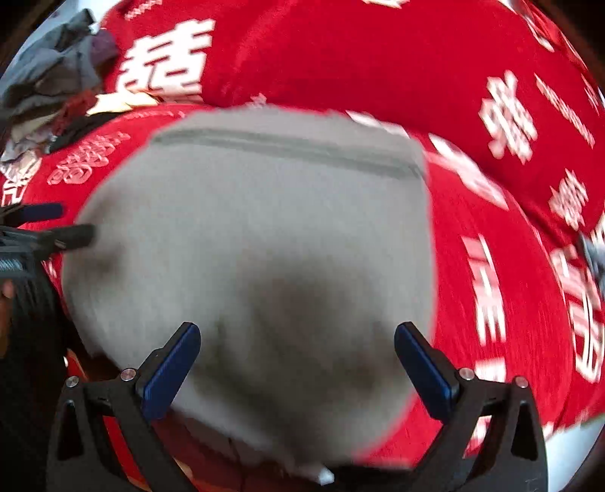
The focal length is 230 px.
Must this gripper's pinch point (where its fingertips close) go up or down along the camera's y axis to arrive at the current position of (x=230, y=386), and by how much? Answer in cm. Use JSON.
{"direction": "down", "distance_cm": 3.9}

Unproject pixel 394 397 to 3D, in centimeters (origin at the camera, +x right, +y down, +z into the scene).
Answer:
(5.9, 8.5, 11.5)

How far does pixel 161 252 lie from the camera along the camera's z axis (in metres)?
0.168

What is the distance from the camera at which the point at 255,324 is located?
13.9cm

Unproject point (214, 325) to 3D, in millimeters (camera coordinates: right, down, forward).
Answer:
(-52, 43, 138)

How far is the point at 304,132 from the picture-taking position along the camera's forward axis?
280 millimetres

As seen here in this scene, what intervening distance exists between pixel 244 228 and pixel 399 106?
41.1 centimetres

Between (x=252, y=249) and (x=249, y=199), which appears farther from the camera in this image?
(x=249, y=199)

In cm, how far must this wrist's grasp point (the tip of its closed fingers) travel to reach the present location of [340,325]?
2.9

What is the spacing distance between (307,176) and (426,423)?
0.231 meters

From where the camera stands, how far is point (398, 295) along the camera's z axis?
0.497ft

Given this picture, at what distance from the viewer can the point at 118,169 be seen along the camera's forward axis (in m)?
0.244

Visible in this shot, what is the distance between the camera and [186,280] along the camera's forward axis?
15.5 cm

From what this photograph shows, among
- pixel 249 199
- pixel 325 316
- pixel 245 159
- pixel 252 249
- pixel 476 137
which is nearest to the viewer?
pixel 325 316

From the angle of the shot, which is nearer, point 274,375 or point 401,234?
point 274,375

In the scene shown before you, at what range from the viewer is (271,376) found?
12.2cm

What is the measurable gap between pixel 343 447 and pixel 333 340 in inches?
2.70

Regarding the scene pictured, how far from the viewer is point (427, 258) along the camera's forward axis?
0.170 m

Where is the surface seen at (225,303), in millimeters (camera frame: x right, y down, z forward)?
(-47, 30, 146)

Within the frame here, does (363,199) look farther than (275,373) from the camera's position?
Yes

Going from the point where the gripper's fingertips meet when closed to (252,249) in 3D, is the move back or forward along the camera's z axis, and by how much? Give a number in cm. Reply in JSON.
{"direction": "forward", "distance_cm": 4.1}

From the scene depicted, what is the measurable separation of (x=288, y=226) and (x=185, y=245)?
8.4cm

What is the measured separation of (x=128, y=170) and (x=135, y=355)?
0.247 metres

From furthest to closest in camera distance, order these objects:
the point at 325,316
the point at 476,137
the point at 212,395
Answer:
the point at 476,137 → the point at 325,316 → the point at 212,395

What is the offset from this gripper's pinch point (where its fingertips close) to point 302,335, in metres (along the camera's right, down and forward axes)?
(0.002, 0.010, 0.007)

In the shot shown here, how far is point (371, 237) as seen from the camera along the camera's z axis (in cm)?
17.9

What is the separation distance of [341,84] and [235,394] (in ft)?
1.651
